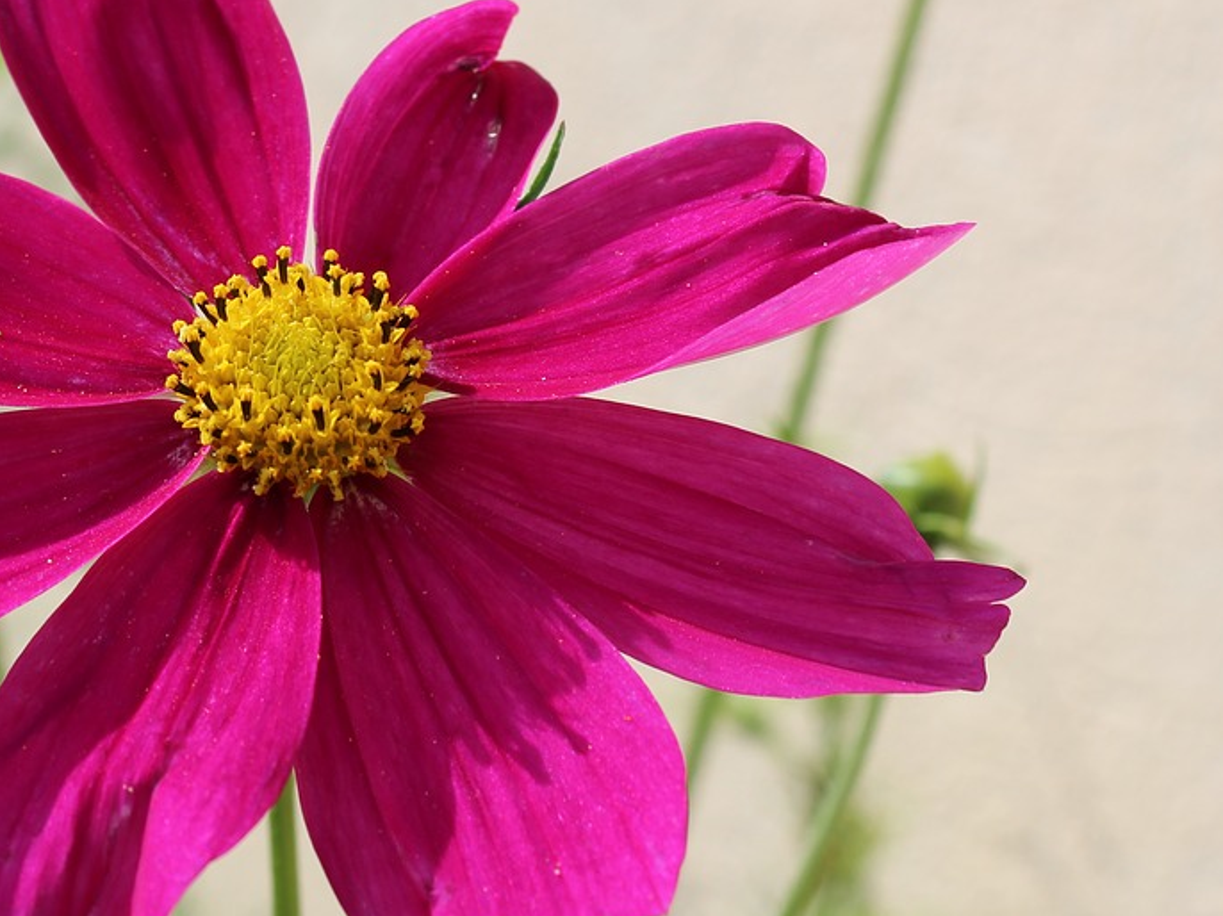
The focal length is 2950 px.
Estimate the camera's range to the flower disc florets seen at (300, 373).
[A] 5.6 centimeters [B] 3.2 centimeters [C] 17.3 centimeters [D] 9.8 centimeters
[C] 17.3 centimeters
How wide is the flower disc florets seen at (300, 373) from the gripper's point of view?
1.5 centimeters
